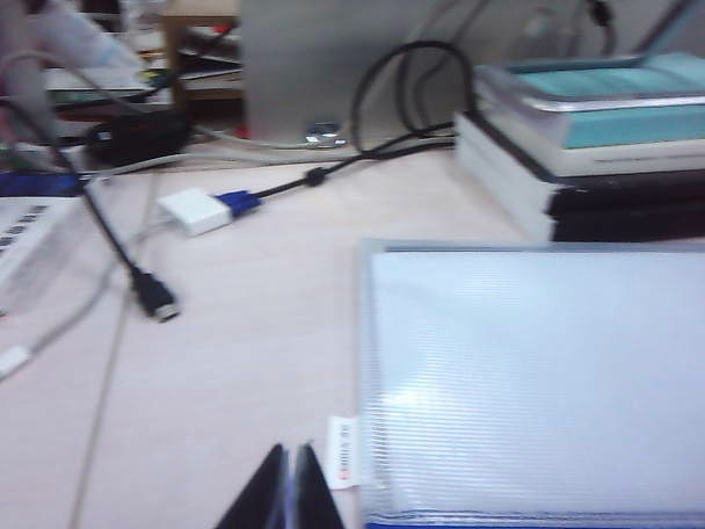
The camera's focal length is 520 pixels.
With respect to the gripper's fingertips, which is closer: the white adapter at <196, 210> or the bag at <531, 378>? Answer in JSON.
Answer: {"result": "bag"}
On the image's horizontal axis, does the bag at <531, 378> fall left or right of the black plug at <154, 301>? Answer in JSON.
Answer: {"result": "right"}
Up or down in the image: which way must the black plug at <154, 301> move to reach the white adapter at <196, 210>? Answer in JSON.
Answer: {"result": "up"}
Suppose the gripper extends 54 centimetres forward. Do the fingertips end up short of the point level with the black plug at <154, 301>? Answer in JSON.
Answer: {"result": false}
